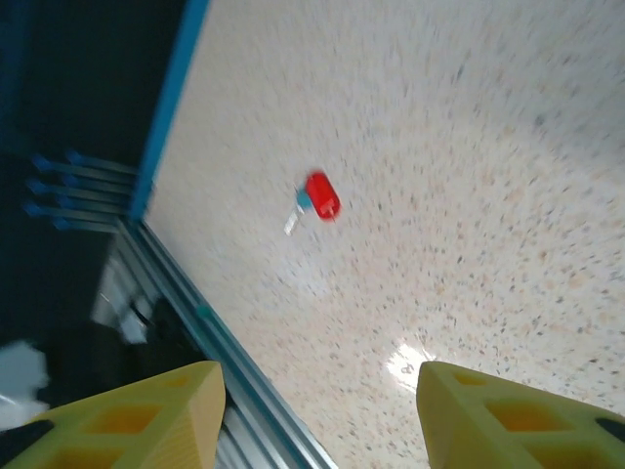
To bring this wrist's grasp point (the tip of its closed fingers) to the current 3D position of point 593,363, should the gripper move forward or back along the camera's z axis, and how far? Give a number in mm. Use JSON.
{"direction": "forward", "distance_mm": 98}

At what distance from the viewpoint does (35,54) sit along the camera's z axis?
0.490m

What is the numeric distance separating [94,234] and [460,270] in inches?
24.15

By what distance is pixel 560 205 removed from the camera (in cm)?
20.7

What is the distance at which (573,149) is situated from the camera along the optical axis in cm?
20.5

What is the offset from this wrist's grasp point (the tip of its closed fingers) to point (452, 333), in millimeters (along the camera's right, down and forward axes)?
(87, 26, 149)

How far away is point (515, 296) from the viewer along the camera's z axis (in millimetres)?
219

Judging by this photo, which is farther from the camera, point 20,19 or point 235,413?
point 20,19

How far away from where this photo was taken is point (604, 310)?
190 mm

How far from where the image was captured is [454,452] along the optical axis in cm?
7.1

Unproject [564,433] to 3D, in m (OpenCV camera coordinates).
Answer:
(0.040, 0.031, 0.060)

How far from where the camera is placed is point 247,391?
1.240 ft

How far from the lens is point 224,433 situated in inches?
15.67

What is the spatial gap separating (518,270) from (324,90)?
22.1 cm

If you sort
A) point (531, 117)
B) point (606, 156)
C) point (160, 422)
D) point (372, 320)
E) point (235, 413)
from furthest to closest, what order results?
point (235, 413)
point (372, 320)
point (531, 117)
point (606, 156)
point (160, 422)

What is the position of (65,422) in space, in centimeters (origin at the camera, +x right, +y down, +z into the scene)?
(-4.2, 3.1, 6.5)

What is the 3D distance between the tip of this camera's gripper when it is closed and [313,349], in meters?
0.236

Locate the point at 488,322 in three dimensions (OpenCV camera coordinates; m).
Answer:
(0.104, 0.050, 0.227)

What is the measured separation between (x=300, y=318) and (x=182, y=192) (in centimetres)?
27.0

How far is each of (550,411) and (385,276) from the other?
8.43 inches

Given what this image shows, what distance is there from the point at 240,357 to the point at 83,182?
0.409 meters

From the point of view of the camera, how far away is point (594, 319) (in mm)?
192

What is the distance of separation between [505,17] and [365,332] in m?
0.230

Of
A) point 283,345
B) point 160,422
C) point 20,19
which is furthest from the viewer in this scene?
point 20,19

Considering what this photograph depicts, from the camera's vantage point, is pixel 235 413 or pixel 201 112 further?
pixel 201 112

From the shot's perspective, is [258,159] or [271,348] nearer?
[271,348]

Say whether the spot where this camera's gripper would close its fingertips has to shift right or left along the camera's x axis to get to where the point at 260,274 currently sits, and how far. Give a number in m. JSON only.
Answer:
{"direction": "left", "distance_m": 0.055}
